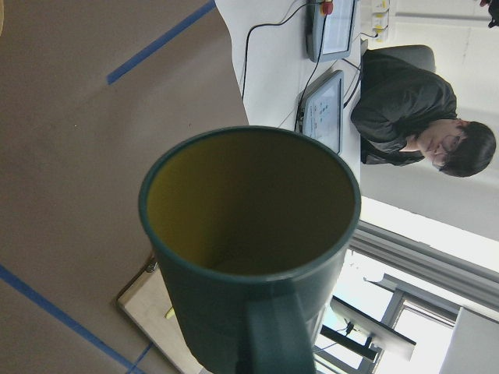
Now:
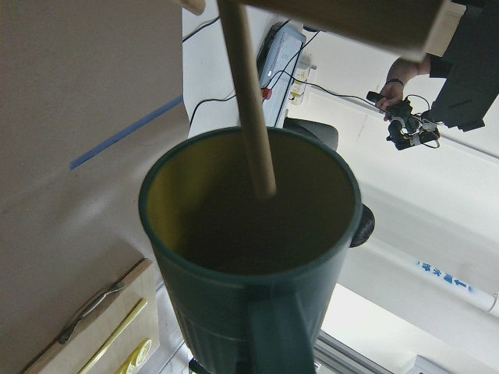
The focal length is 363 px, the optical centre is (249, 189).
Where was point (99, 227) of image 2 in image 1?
[158, 151]
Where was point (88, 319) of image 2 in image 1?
hidden
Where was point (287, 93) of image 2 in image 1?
[355, 8]
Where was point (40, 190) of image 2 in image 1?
[83, 106]
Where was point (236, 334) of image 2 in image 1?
on the gripper
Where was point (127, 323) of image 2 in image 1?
hidden
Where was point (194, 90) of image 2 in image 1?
[242, 14]
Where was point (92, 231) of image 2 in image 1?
[152, 156]
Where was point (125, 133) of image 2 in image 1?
[158, 44]
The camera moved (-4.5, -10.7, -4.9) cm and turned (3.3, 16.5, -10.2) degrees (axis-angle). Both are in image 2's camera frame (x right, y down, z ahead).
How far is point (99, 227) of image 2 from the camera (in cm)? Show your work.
Match in image 1: (158, 151)
Lens distortion: small
With the camera's turn undone = (158, 151) rotated by (-3.3, -16.5, 10.2) degrees = (44, 141)
Parallax in y = 141 − 227 = -86 px
Pixels from centre = 141 − 189 = -48 px
Depth = (focal length × move down − pixels from centre × move ahead) ÷ parallax = (363 × (-10.7) − (-48) × (-4.9)) ÷ (-86) = (-3884.1 − 235.2) ÷ (-86) = -4119.3 ÷ (-86) = 47.9 cm
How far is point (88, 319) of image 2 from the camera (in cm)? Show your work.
Match in image 1: hidden, so can't triangulate
Depth by eye ≈ 54.0 cm
